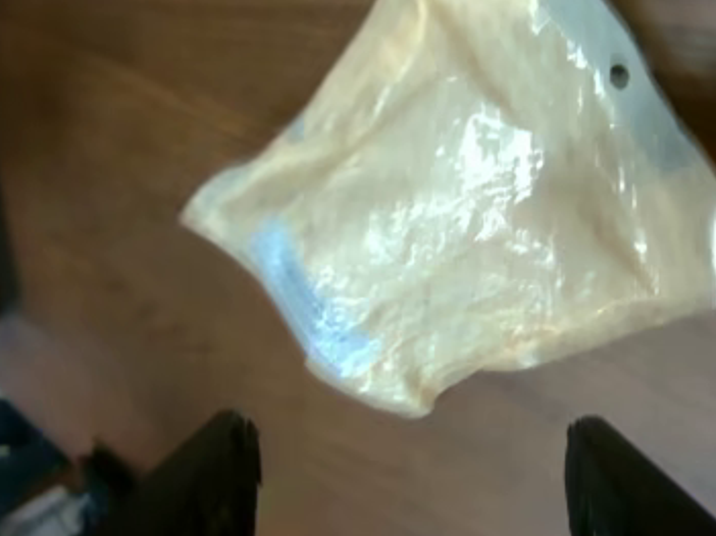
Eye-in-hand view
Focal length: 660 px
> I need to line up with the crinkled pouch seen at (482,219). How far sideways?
2 centimetres to the right.
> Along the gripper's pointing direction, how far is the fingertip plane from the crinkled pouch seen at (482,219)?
14 centimetres.
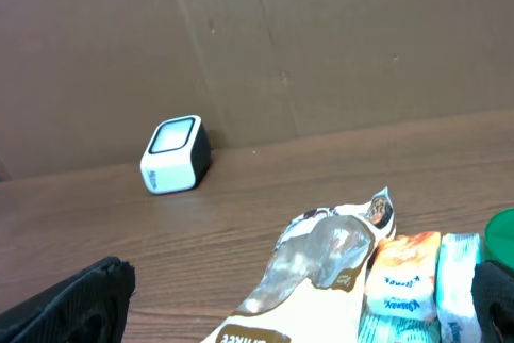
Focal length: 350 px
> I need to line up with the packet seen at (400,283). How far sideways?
7 centimetres to the right.
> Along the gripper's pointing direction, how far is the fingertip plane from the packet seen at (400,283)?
11 centimetres.
